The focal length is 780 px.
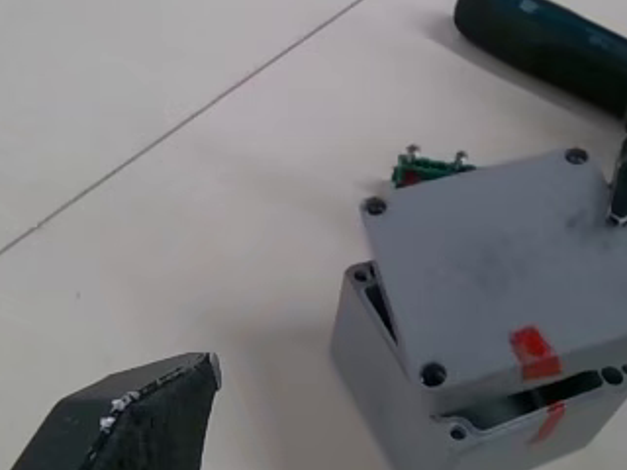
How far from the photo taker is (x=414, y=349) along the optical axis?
0.691ft

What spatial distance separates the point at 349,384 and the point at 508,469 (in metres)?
0.061

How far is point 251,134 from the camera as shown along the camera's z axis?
0.361m

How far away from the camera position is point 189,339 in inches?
10.77

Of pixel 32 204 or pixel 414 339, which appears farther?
pixel 32 204

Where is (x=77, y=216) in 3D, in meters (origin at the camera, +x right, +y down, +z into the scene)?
(-0.088, -0.006, 0.309)

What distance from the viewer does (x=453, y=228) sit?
23.4 centimetres

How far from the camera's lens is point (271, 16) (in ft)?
1.412

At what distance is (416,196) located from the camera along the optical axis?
0.243 meters

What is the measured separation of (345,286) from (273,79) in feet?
0.555

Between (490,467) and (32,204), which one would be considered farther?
(32,204)

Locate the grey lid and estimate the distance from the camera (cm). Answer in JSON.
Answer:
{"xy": [512, 261], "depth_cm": 22.5}

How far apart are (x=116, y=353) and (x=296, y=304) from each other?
0.066m

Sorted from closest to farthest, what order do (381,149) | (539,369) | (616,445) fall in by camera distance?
(539,369) → (616,445) → (381,149)

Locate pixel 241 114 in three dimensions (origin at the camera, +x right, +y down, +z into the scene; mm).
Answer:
(-32, -55, 369)

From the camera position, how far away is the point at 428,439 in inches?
8.66

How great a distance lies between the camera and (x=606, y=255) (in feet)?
0.737

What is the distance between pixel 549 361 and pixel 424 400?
0.036m
